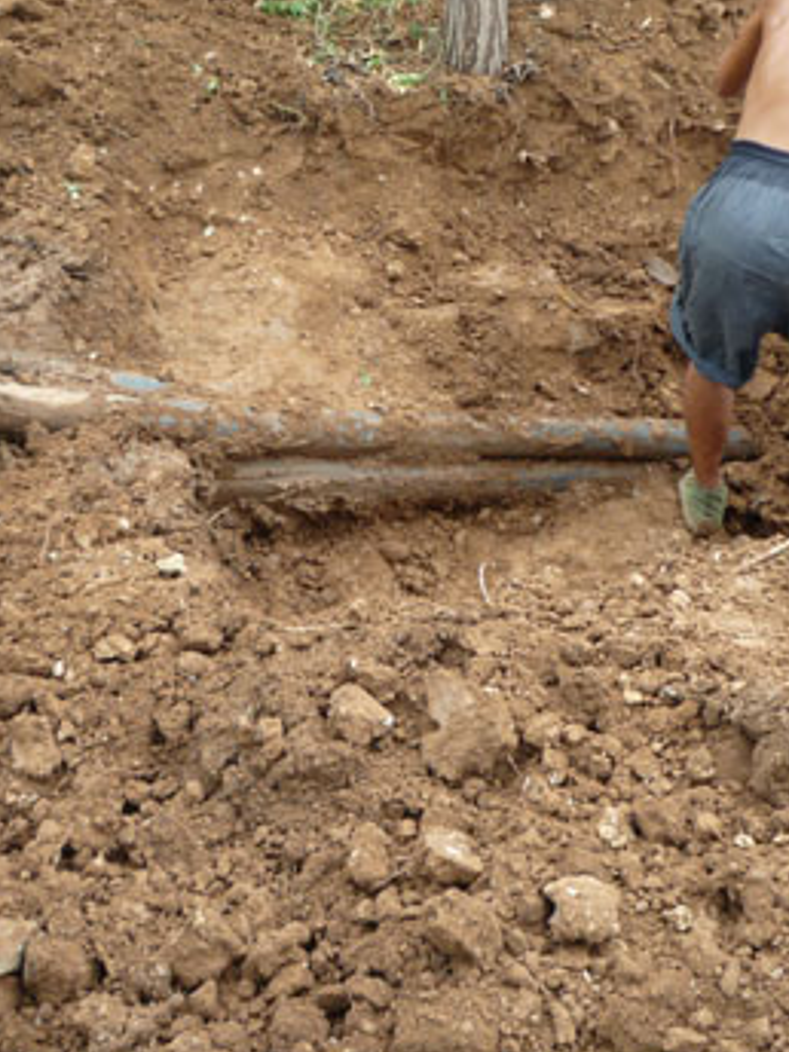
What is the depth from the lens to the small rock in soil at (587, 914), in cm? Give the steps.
Edge pixels: (544, 897), (621, 898)
Real size parallel to the image plane ≈ 10.6 cm
Apparent size = √((621 - 544)² + (898 - 897)²) = 77 px
Focal length ≈ 1110 px
Distance from the camera = focal length × real size / apparent size = 1110 × 10.6 / 77 = 152.8 cm
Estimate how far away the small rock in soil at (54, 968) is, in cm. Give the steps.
Edge pixels: (22, 968), (96, 968)
Real size parallel to the image plane ≈ 10.5 cm
Apparent size = 96 - 22 = 74 px
Distance from the camera = focal length × real size / apparent size = 1110 × 10.5 / 74 = 157.5 cm
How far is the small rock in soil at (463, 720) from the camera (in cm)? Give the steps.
Edge pixels: (454, 671), (454, 784)
Real size parallel to the image plane ≈ 18.4 cm
Apparent size = 784 - 671 = 113 px
Distance from the camera = focal length × real size / apparent size = 1110 × 18.4 / 113 = 180.7 cm
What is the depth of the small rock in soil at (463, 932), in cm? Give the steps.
Edge pixels: (423, 928), (501, 928)
Real size parallel to the image plane ≈ 10.7 cm
Apparent size = 501 - 423 = 78 px
Distance from the camera = focal length × real size / apparent size = 1110 × 10.7 / 78 = 152.3 cm
